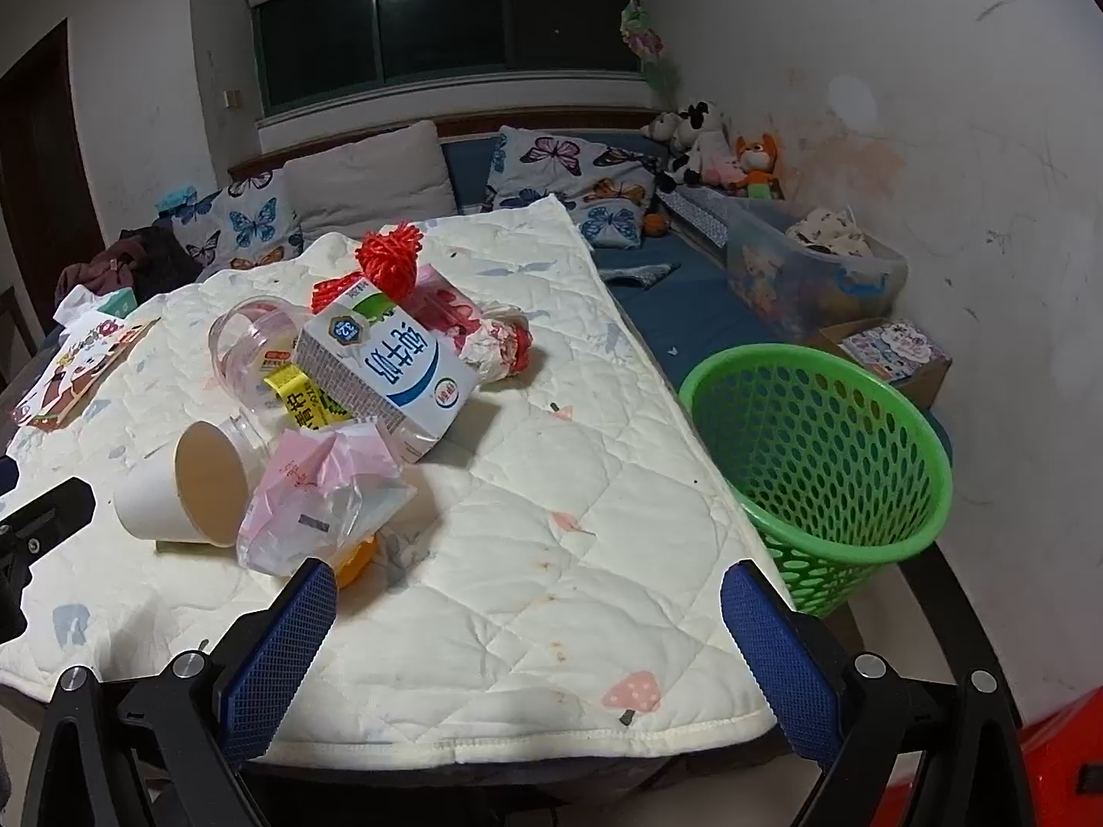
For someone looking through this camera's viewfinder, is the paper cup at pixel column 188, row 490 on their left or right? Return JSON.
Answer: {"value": "left"}
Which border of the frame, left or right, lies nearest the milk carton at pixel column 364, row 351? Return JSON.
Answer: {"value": "left"}
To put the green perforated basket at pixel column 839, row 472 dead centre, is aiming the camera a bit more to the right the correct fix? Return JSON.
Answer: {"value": "yes"}
